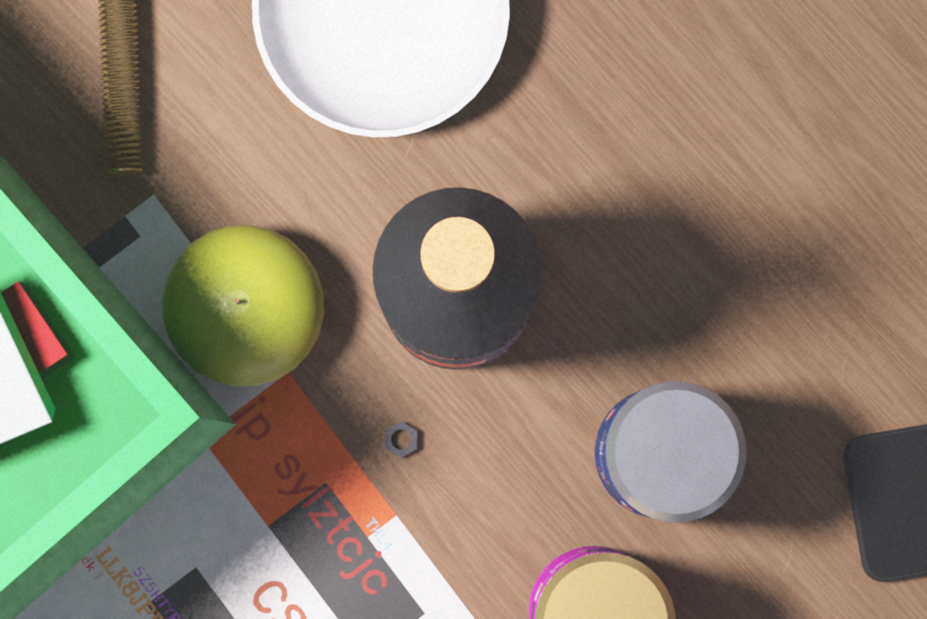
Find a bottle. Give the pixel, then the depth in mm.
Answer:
(457, 277), 1228 mm

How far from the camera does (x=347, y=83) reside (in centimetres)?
152.9

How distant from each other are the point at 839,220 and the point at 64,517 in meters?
0.45

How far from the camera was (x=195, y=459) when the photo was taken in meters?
1.52

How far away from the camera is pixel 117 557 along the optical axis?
4.993 feet

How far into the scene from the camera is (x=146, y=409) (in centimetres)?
152.3

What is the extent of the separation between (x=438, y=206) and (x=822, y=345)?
0.948 feet

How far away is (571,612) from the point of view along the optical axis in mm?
1400

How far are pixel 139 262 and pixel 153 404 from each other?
235 millimetres

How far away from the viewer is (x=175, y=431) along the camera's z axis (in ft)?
4.28

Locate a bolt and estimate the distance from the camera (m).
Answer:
(120, 86), 1.501 m

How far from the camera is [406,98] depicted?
5.003 ft

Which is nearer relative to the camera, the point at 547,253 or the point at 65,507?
the point at 65,507

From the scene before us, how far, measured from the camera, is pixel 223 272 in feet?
4.78

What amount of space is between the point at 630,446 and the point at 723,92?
22.6 cm

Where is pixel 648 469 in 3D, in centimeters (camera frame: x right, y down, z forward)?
(8.6, 7.5, 140.3)

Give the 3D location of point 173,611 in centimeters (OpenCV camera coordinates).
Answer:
(-14.7, 15.3, 152.0)

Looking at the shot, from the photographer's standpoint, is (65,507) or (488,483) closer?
(65,507)
